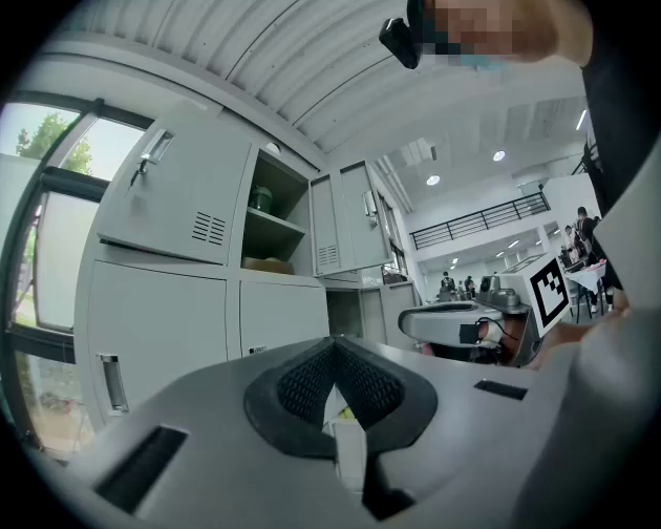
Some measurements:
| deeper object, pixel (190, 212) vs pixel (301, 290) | pixel (301, 290) |
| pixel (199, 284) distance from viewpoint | 0.264 meters |
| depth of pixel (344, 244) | 0.514 meters |
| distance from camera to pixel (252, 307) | 0.344 meters |
